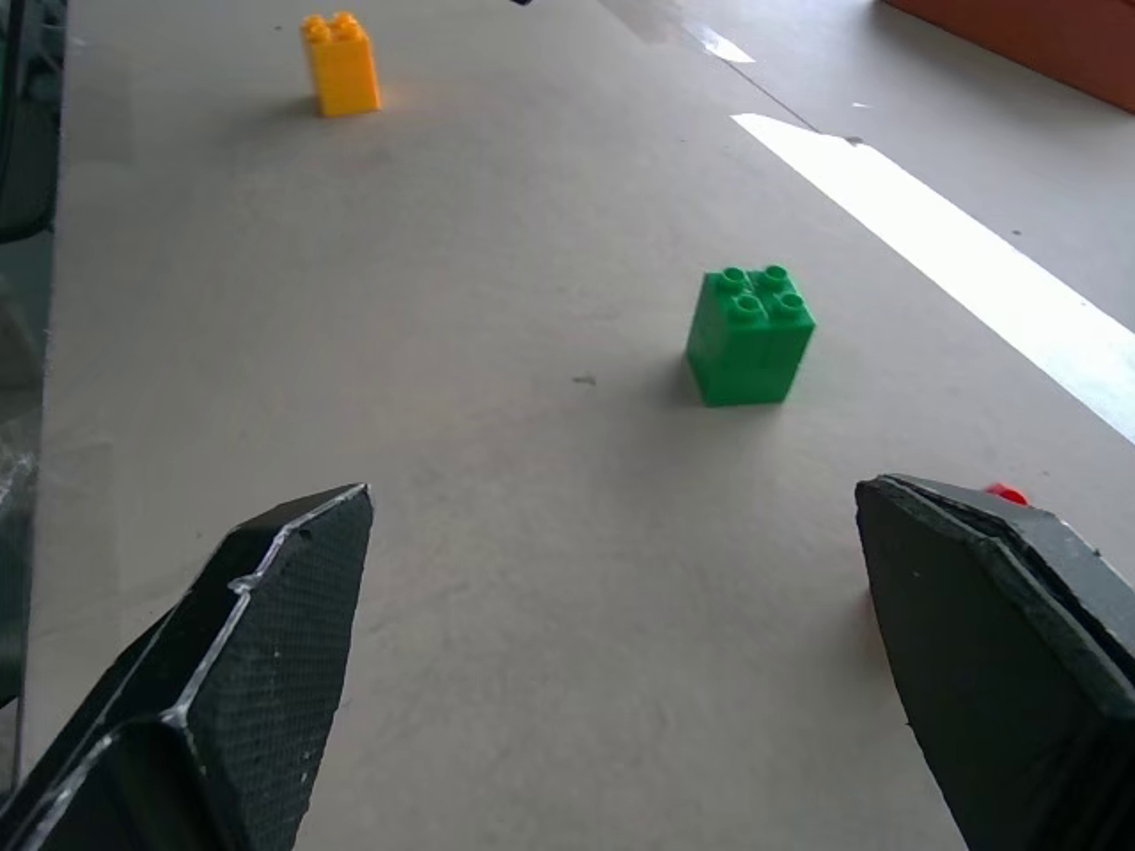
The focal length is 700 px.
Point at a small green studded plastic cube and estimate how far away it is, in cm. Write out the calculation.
Location: (751, 332)
Opposite edges: (748, 271), (753, 404)
Size in pixels = √((753 - 748)² + (404 - 271)²) = 133 px
Actual size ≈ 4.6 cm
Depth = focal length · actual size / size in pixels = 700 · 4.6 / 133 = 24.2 cm
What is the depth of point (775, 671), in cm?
18.3
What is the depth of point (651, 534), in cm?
20.9
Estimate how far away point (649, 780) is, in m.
0.164
